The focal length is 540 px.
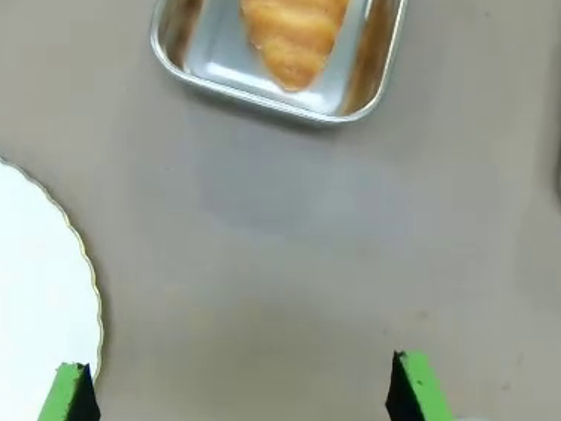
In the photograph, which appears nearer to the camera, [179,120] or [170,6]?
[170,6]

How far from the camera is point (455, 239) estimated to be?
0.331 meters

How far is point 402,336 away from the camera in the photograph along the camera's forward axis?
1.065 ft

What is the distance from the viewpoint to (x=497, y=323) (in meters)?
0.331

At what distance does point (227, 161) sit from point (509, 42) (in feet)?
0.703

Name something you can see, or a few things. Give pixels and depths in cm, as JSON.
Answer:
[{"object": "container", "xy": [188, 45], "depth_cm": 31.7}]

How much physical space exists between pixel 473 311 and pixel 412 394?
0.236 meters

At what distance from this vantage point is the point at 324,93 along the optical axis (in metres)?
0.326

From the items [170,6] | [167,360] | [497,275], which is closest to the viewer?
[170,6]

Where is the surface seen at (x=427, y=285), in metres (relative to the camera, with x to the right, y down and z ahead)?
(0.093, 0.046, 0.328)

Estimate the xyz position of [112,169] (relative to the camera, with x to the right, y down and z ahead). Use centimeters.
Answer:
(-10.1, -2.5, 31.5)

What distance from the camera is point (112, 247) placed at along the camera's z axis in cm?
31.2

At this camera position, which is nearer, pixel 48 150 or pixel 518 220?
pixel 48 150

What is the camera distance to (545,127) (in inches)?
13.45

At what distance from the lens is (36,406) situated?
289 millimetres

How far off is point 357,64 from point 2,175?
229 millimetres

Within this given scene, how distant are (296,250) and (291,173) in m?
0.046

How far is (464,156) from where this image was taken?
0.335 m
